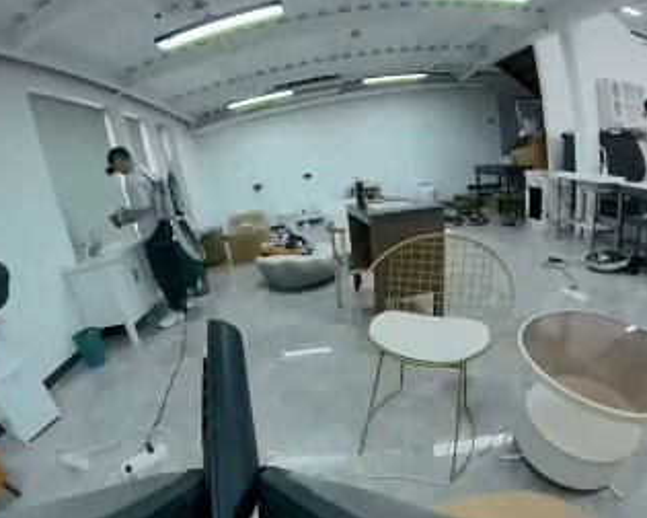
<question>So how far away from us is the spot at pixel (163, 114) in this picture? I need it in meters.</question>
<answer>Around 4.56 m</answer>
<question>How much further away from here is the spot at pixel (155, 99) than the spot at pixel (169, 284)? I need it in meters.</question>
<answer>Around 1.38 m</answer>
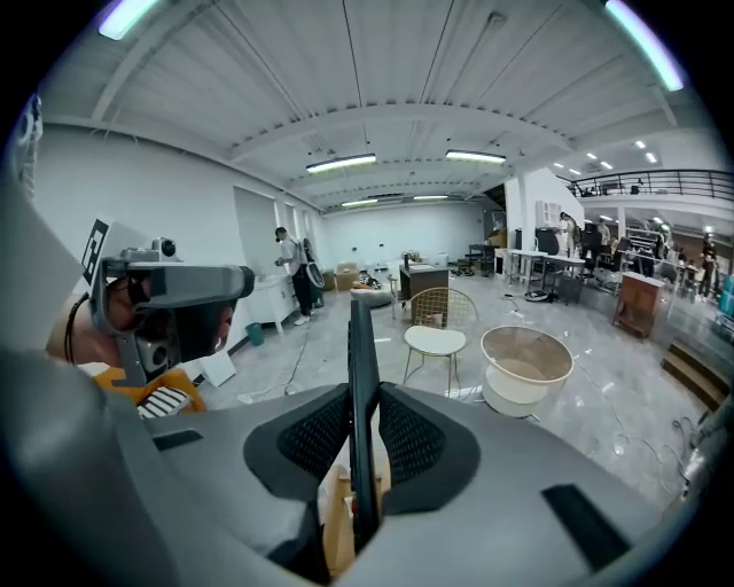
<question>So how far away from us is the spot at pixel (298, 273) in this picture? I need it in meters.</question>
<answer>Around 2.75 m</answer>
